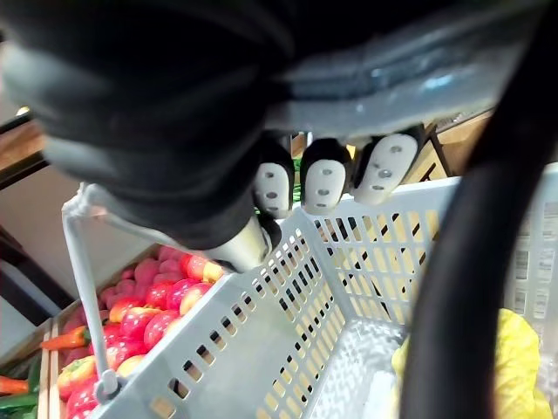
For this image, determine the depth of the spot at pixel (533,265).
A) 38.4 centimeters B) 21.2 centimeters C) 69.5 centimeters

B

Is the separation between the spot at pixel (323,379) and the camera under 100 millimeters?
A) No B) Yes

A

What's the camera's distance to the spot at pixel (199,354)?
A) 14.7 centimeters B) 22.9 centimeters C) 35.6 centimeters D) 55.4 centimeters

B

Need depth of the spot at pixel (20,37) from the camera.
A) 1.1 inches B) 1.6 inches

B

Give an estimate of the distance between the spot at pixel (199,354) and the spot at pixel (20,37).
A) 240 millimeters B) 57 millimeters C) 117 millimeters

A

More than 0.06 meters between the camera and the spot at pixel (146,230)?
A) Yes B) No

A

